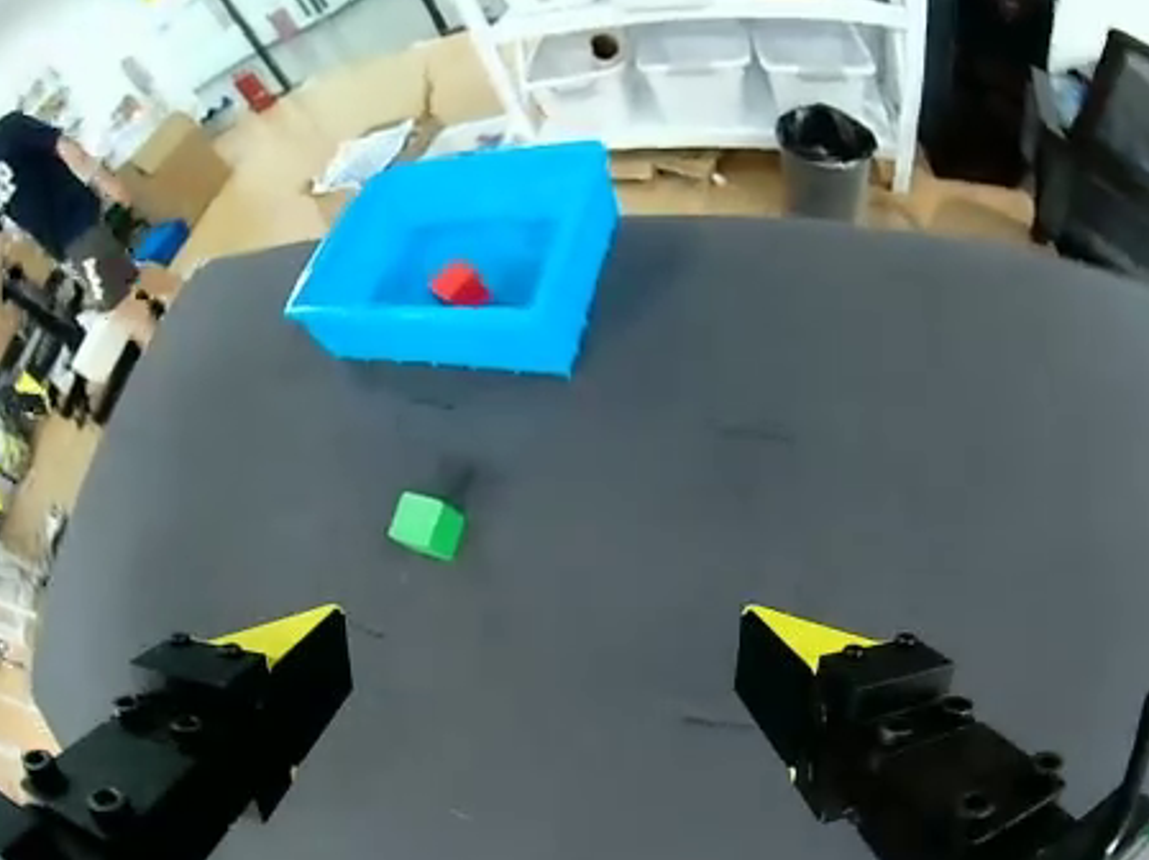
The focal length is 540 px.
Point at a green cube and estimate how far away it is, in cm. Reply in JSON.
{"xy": [428, 525], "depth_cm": 29.9}
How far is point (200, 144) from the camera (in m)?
2.458
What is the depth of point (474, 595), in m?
0.302
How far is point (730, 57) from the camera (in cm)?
113.8
